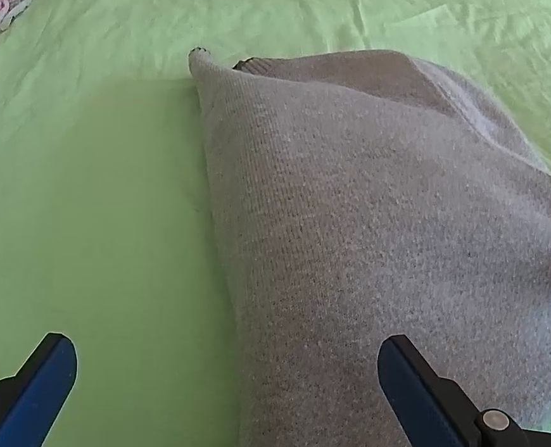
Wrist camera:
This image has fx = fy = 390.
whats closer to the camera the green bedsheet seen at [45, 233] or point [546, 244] Point [546, 244] is closest.
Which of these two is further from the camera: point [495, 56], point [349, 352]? That would be point [495, 56].
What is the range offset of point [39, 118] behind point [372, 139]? 4.2 inches more distance.
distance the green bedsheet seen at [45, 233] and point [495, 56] roughly 19.8 inches
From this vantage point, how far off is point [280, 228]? I'd estimate 6.4 inches.
